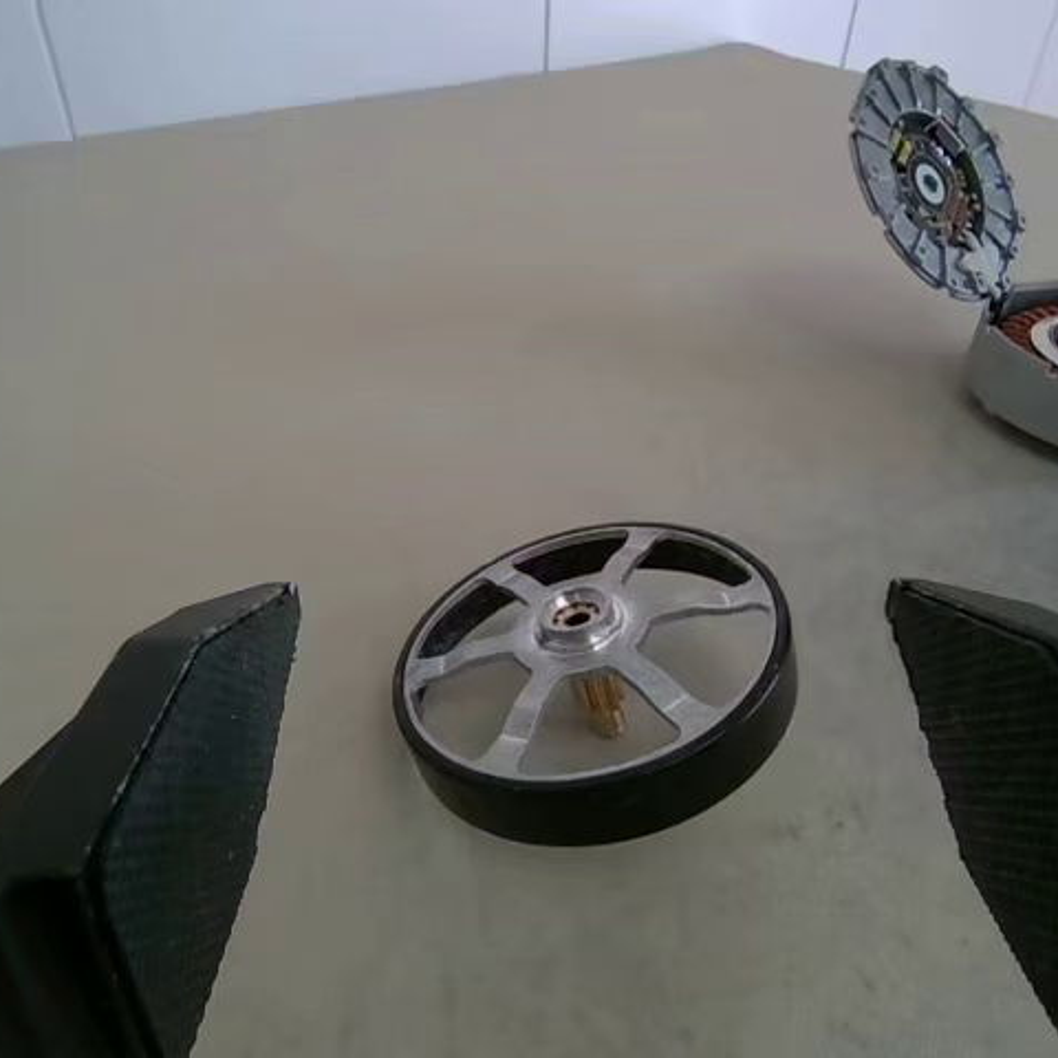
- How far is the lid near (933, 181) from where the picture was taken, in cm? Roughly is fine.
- The lid near (933, 181) appears at a camera distance of 27 centimeters.
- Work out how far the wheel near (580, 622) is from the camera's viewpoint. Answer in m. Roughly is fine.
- The distance from the camera to the wheel near (580, 622) is 0.18 meters.
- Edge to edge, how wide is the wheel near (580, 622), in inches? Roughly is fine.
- The real width of the wheel near (580, 622) is roughly 3 inches.
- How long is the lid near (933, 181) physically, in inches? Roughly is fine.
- The overall length of the lid near (933, 181) works out to 3 inches.
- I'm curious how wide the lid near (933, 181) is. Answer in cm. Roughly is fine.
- The breadth of the lid near (933, 181) is about 4 centimeters.
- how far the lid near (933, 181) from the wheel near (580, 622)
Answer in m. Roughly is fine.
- The real-world distance between the lid near (933, 181) and the wheel near (580, 622) is approximately 0.20 meters.
